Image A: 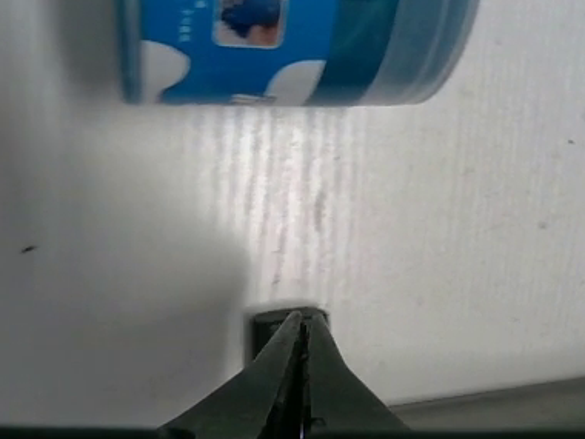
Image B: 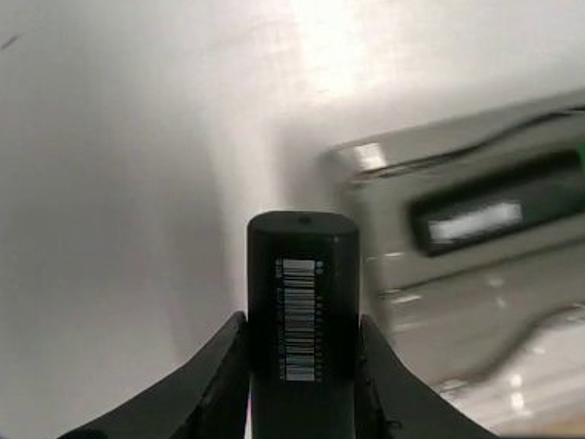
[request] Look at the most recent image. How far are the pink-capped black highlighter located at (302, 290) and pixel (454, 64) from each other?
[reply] 0.140m.
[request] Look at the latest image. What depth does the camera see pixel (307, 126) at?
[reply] 0.233m.
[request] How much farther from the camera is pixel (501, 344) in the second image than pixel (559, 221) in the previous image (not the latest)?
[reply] 0.063m.
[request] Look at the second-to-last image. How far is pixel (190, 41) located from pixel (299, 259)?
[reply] 0.087m.
